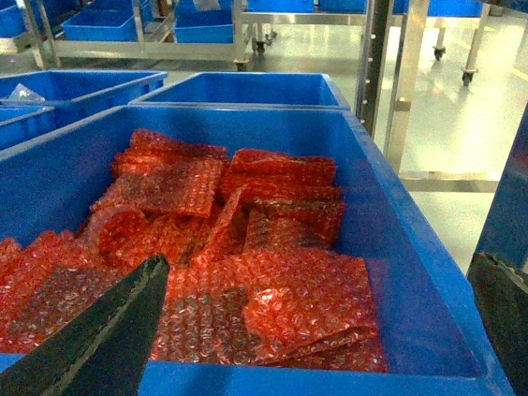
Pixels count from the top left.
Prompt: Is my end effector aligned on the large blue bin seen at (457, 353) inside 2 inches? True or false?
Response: False

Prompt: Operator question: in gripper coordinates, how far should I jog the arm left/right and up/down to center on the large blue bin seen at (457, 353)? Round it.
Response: 0.06 metres to the right, 0.06 metres down.

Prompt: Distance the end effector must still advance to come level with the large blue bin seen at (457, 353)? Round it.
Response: About 0.02 metres.

